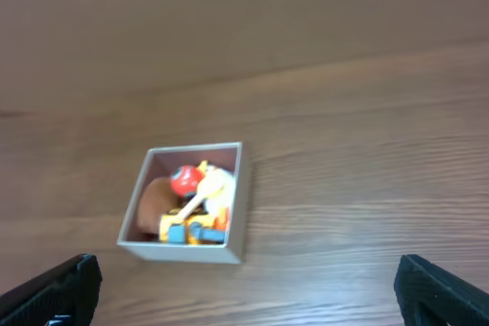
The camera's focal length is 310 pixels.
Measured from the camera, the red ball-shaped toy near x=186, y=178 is 0.56 meters away.
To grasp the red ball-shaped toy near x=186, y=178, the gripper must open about 0.05 meters.
